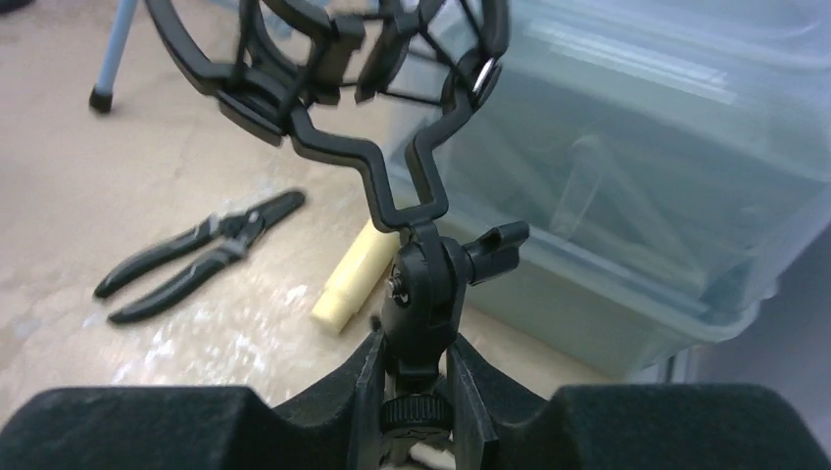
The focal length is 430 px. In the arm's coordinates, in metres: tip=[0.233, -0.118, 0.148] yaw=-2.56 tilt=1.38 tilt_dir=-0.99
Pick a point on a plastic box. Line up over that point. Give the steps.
Plastic box: at (642, 144)
Going straight down, the gripper lands at: (416, 344)
Error right in the picture ≈ 0.093 m
Error up in the picture ≈ 0.075 m
Picture right, in the arm's axes = (cos(yaw), sin(yaw)) = (cos(-2.56), sin(-2.56)) = (-0.836, -0.549)
Picture up, in the arm's axes = (-sin(yaw), cos(yaw)) = (0.549, -0.836)
Move = error right · picture right + error up · picture up = 0.093 · (-0.836, -0.549) + 0.075 · (0.549, -0.836) = (-0.037, -0.114) m
Goal = tip + move = (0.233, -0.118) + (-0.037, -0.114) = (0.196, -0.232) m
Length of the move = √((-0.037)² + (-0.114)²) = 0.120 m
Lined up before the move (within 0.02 m)? 0.120 ≥ 0.02, so no
